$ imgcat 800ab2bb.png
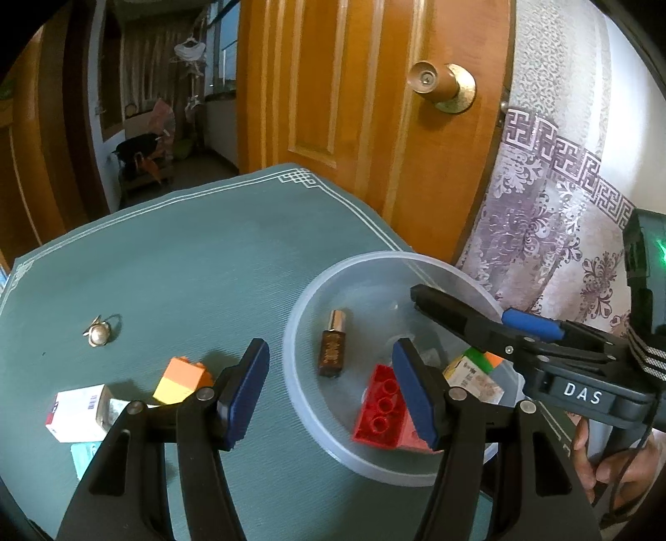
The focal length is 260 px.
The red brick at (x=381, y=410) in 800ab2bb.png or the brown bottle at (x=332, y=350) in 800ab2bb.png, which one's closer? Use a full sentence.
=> The brown bottle at (x=332, y=350) in 800ab2bb.png and the red brick at (x=381, y=410) in 800ab2bb.png differ in depth, and the closer of them is the red brick.
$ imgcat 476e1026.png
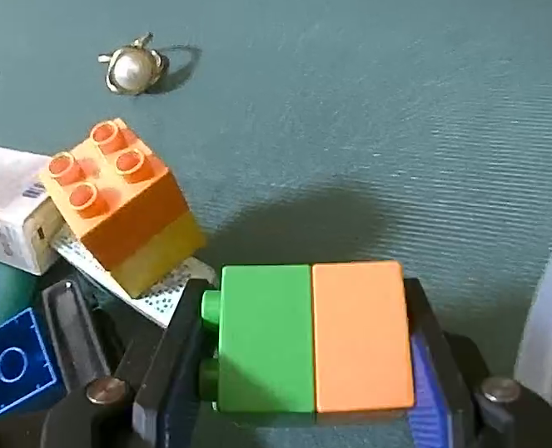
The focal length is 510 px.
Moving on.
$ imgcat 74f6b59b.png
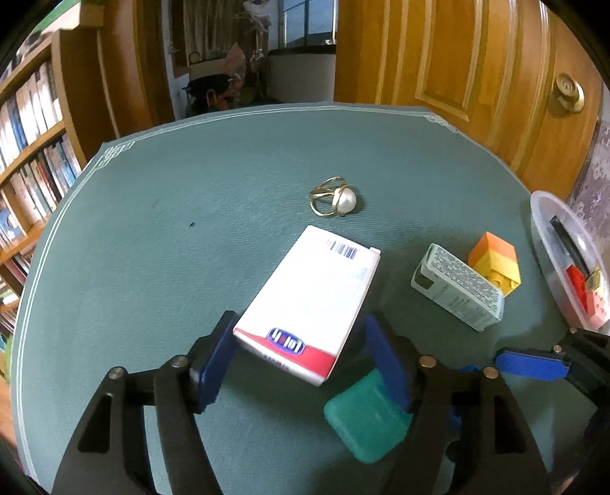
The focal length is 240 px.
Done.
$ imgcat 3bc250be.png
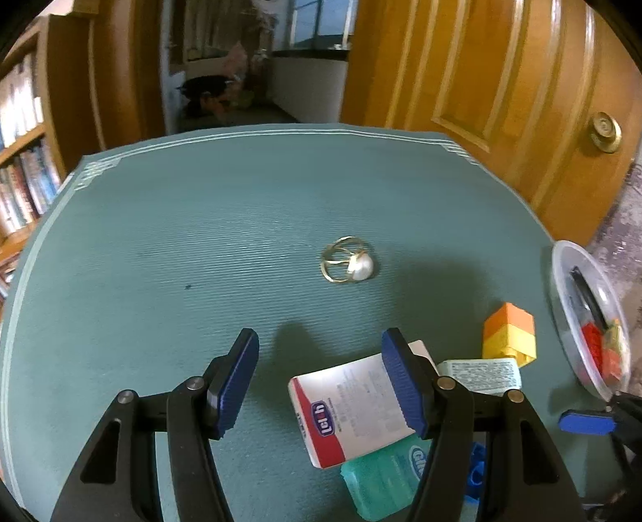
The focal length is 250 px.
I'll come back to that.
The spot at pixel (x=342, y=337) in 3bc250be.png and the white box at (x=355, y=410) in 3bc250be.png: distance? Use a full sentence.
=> The distance of the spot at pixel (x=342, y=337) in 3bc250be.png from the white box at (x=355, y=410) in 3bc250be.png is about 5.9 cm.
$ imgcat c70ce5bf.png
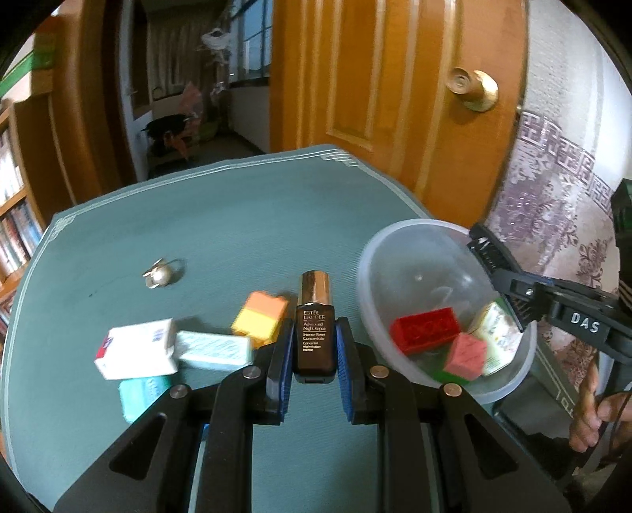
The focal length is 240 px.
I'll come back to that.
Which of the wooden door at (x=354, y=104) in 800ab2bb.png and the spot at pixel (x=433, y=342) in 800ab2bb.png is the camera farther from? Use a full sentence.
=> Given the wooden door at (x=354, y=104) in 800ab2bb.png and the spot at pixel (x=433, y=342) in 800ab2bb.png, the farther one from the lens is the wooden door at (x=354, y=104) in 800ab2bb.png.
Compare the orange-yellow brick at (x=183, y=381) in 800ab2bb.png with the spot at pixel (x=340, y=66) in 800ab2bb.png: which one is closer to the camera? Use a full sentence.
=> Between the spot at pixel (x=340, y=66) in 800ab2bb.png and the orange-yellow brick at (x=183, y=381) in 800ab2bb.png, the nearer to the camera turns out to be the orange-yellow brick at (x=183, y=381) in 800ab2bb.png.
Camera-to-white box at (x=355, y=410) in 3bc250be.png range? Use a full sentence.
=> The depth at the white box at (x=355, y=410) in 3bc250be.png is 9.3 cm.
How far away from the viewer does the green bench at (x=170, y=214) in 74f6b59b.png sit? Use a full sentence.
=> Along the camera's viewing axis, the green bench at (x=170, y=214) in 74f6b59b.png is 17.7 cm out.
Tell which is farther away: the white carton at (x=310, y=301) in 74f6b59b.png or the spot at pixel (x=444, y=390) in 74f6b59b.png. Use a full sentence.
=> Given the white carton at (x=310, y=301) in 74f6b59b.png and the spot at pixel (x=444, y=390) in 74f6b59b.png, the farther one from the lens is the white carton at (x=310, y=301) in 74f6b59b.png.
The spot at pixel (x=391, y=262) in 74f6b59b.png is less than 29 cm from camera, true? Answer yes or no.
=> yes
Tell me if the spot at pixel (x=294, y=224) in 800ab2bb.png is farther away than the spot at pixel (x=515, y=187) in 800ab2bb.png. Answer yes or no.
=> yes
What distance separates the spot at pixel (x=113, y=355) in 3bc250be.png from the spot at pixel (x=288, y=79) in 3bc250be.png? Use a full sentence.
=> In the real scene, the spot at pixel (x=113, y=355) in 3bc250be.png and the spot at pixel (x=288, y=79) in 3bc250be.png are separated by 346.3 cm, point to point.
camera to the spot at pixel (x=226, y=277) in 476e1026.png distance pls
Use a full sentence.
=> Looking through the camera, the spot at pixel (x=226, y=277) in 476e1026.png is about 10.7 cm away.
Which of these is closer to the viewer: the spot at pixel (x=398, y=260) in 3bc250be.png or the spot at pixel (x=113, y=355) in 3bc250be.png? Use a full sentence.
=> Between the spot at pixel (x=398, y=260) in 3bc250be.png and the spot at pixel (x=113, y=355) in 3bc250be.png, the one closer to the camera is the spot at pixel (x=113, y=355) in 3bc250be.png.
